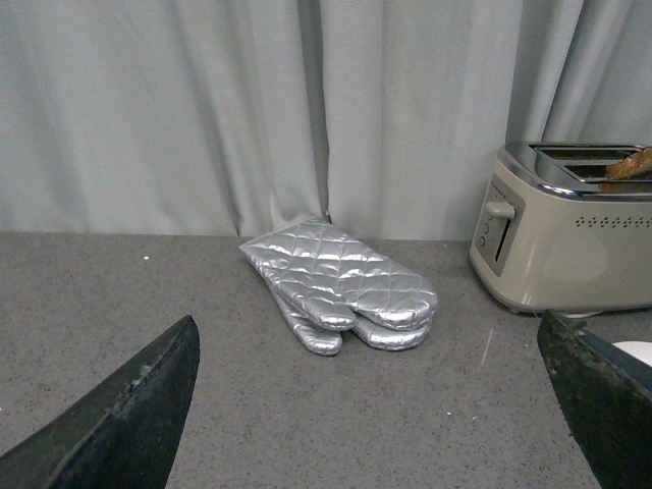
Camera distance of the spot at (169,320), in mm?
511mm
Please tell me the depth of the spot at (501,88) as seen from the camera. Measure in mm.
542mm
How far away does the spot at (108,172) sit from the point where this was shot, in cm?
62.6cm
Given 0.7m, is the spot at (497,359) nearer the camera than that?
yes
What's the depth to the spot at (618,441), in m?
0.075m
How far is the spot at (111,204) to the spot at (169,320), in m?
0.266m
